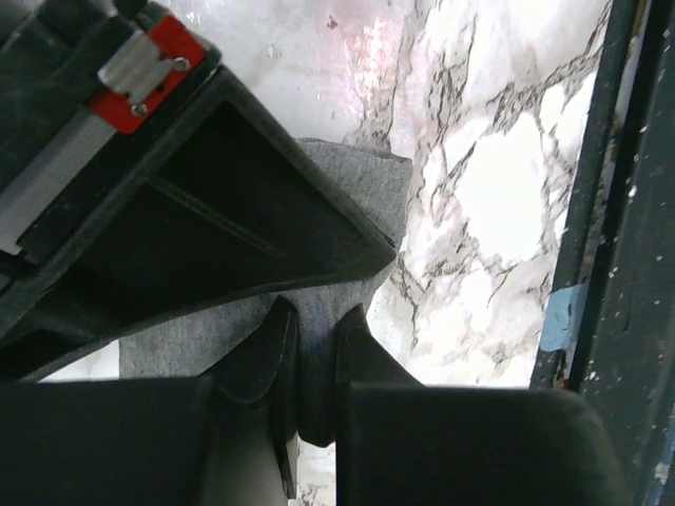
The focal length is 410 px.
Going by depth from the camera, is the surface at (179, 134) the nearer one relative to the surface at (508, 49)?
Yes.

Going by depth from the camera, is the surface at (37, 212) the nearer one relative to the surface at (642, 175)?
Yes.

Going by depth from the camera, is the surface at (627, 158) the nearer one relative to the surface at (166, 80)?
No.

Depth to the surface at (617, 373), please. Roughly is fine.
About 20 cm.

